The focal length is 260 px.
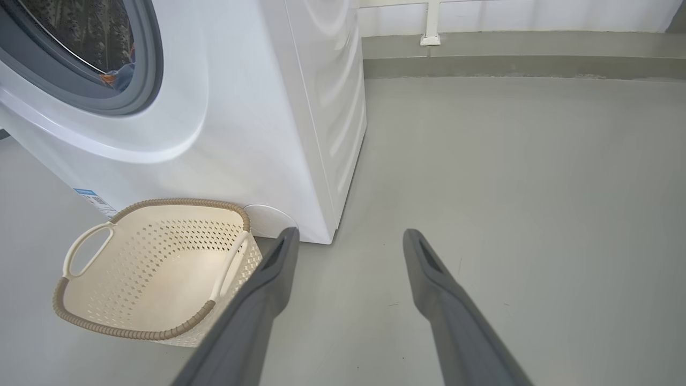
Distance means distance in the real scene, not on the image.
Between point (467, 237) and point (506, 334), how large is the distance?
16.0cm

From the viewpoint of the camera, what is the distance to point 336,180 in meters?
0.475

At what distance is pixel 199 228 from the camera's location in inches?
19.74

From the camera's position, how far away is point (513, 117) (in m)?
0.670

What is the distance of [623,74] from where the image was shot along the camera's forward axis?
71.1 cm

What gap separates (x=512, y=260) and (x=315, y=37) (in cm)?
44.5

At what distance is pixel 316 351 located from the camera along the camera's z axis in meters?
0.378

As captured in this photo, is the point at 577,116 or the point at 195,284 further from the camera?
the point at 577,116

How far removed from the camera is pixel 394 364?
0.352m

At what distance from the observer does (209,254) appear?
1.763 ft

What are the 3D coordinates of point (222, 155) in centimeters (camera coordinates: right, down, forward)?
(-16.5, -5.2, 36.2)

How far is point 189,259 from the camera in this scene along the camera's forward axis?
53.9 cm

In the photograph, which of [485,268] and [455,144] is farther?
[455,144]

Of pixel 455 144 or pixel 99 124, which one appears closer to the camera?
pixel 99 124

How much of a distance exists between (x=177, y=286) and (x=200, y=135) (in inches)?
12.80

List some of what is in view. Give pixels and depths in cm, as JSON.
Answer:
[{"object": "low grey kerb", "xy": [509, 54], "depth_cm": 76.9}, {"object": "white railing", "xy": [429, 21], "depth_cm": 81.6}]

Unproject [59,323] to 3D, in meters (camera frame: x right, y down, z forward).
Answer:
(-0.557, 0.256, 0.485)

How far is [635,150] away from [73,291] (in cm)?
108.4
